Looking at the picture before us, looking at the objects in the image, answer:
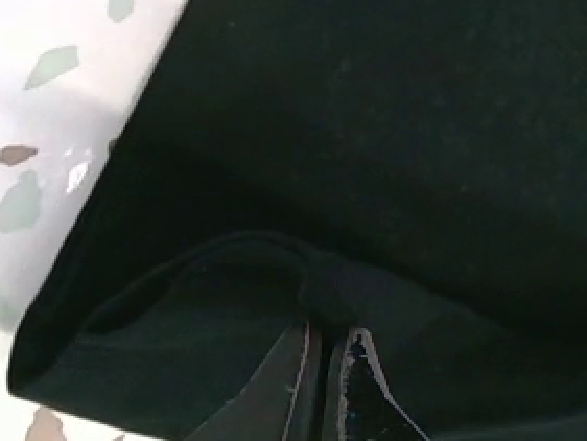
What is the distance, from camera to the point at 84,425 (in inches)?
9.44

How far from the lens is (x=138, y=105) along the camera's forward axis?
8.16 inches

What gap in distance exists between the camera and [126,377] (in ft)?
0.772

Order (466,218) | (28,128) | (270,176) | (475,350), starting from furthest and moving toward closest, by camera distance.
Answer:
(475,350)
(466,218)
(270,176)
(28,128)

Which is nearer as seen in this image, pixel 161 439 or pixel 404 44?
pixel 404 44

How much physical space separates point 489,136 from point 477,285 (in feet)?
0.168

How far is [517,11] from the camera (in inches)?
8.81

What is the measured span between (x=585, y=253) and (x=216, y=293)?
0.404 feet

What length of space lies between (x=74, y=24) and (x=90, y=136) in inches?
1.10

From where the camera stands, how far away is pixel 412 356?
26.7cm

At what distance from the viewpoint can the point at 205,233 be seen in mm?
226

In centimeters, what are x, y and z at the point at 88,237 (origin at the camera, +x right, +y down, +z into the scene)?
(-5.3, 0.4, 21.8)

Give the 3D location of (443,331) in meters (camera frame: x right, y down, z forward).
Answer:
(0.050, 0.036, 0.266)

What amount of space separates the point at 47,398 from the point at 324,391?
0.453 feet

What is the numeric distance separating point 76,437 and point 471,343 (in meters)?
0.127

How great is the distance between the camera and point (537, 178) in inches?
9.71

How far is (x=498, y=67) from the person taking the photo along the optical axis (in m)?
0.229

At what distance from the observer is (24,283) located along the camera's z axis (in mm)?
218

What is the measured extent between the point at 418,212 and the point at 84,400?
0.108 metres

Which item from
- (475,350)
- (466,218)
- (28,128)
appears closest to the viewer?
(28,128)

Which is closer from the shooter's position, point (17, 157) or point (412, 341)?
point (17, 157)

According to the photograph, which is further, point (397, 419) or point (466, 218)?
point (466, 218)

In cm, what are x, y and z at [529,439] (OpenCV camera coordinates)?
(8.6, 8.0, 29.1)
